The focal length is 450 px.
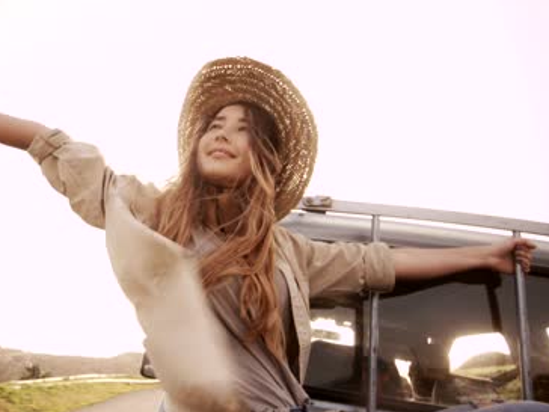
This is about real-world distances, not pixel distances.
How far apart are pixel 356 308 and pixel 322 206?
0.52 m

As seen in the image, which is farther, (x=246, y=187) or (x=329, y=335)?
(x=329, y=335)

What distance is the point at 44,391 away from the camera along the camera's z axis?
10924 mm

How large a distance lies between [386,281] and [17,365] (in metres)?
29.1

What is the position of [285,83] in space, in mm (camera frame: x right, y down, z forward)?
(26, -571, 2244)

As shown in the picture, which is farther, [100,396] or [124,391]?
[124,391]

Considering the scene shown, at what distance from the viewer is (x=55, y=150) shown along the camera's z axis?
145 centimetres

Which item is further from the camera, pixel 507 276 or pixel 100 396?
pixel 100 396

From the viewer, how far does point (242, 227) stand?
5.57 feet

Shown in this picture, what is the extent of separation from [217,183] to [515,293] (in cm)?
153

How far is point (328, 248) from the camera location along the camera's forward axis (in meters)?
1.96

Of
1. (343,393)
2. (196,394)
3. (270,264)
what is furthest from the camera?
(343,393)

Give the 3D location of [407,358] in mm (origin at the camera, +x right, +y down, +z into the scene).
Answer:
(601, 739, 2408)

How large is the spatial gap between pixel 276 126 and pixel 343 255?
2.19ft

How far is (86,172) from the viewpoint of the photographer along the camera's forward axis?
4.61 ft

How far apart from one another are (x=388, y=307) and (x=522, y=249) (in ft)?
1.89

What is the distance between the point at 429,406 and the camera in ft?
7.24

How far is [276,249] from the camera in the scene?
1711 mm

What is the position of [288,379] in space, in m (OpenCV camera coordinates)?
(0.03, 0.53, 1.43)

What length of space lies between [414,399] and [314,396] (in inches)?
18.6

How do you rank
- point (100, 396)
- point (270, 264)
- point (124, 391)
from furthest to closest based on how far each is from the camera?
point (124, 391), point (100, 396), point (270, 264)

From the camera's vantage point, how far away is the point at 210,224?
5.54 ft

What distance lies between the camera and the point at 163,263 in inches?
48.9
